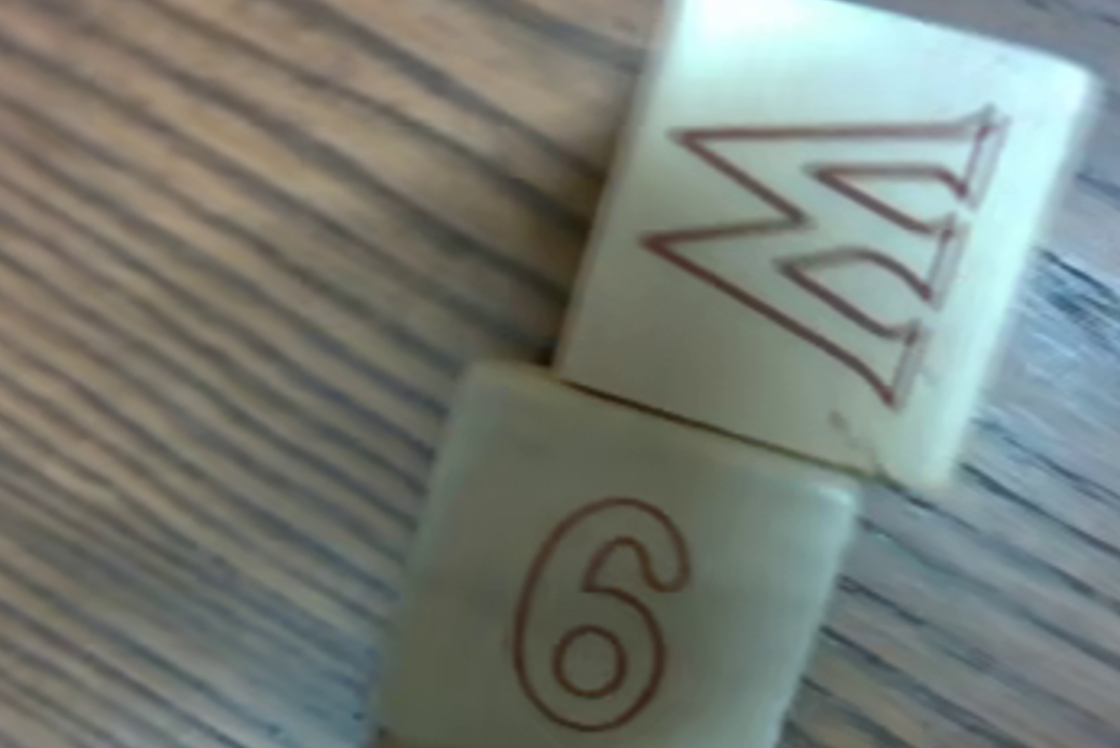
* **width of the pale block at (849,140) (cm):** 2.8
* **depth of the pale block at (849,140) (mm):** 71
